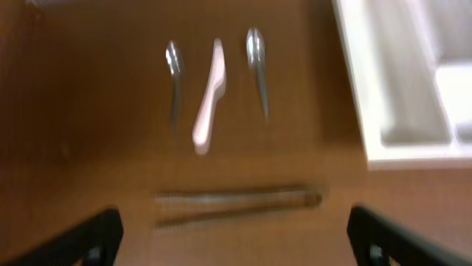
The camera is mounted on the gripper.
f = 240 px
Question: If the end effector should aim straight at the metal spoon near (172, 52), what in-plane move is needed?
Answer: left 4.6 inches / up 0.5 inches

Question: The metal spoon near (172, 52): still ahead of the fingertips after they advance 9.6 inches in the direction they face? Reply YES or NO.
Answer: YES

